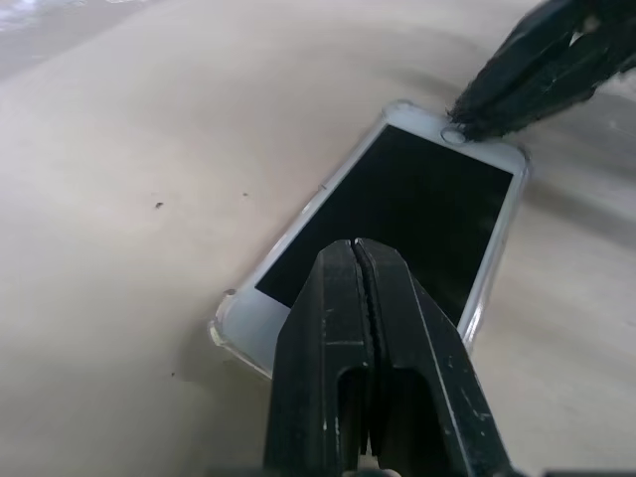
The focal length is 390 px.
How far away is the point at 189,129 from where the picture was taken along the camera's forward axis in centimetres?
14.1

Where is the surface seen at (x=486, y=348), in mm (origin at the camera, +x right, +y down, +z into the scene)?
(43, 28, 99)

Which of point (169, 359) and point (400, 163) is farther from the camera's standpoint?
point (400, 163)

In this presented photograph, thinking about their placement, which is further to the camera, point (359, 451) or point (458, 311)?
point (458, 311)

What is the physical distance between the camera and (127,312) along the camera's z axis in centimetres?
9.8

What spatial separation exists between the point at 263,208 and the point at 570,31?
0.12 meters

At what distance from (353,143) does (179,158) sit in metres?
0.06

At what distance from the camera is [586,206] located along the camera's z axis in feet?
0.44

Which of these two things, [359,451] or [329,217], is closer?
[359,451]

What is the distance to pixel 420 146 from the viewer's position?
0.14 m

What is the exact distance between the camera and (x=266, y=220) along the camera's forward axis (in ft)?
0.39

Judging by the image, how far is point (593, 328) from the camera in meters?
0.10

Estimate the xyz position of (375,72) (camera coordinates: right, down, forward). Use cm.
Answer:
(2.6, -7.5, 17.5)

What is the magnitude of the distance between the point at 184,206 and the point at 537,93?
12.2 cm

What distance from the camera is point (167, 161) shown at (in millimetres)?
131

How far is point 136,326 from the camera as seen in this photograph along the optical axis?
0.10 meters

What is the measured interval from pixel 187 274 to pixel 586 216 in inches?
5.12
